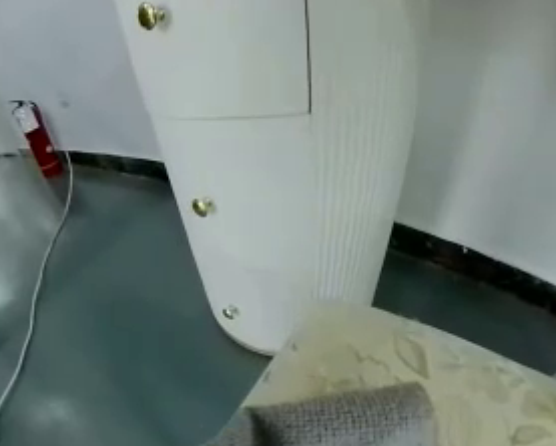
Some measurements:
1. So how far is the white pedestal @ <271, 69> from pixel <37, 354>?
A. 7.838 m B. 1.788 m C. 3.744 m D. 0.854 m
D
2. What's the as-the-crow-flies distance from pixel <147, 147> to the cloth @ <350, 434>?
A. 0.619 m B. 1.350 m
B
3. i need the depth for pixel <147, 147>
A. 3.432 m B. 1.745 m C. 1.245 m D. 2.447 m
C
